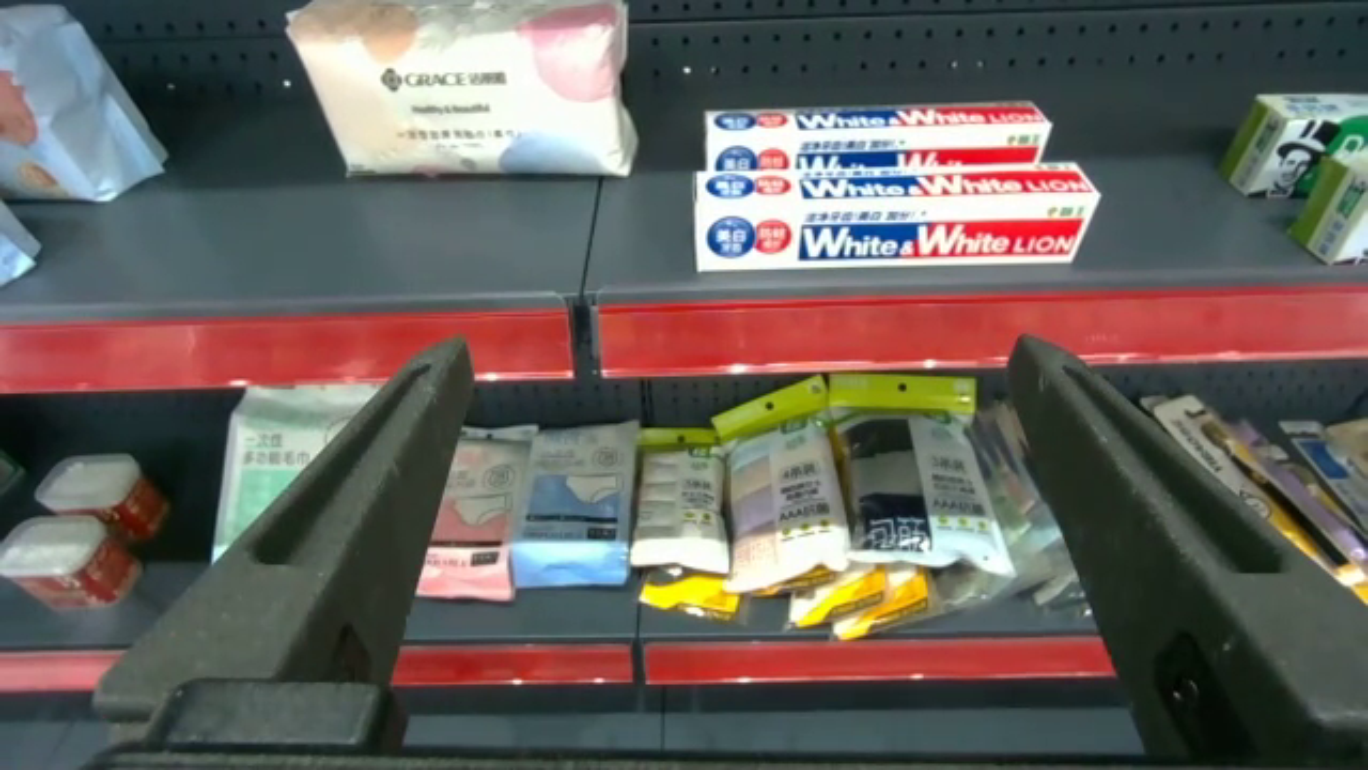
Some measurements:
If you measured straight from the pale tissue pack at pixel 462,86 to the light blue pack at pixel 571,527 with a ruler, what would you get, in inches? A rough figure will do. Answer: About 17 inches.
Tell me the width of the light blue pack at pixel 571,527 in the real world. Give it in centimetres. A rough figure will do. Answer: Best guess: 10 centimetres.
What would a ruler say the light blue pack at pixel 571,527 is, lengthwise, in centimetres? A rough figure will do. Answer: close to 18 centimetres
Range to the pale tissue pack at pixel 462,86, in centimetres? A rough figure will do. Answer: Somewhere near 42 centimetres.
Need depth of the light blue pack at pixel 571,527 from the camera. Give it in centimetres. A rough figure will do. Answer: About 72 centimetres.
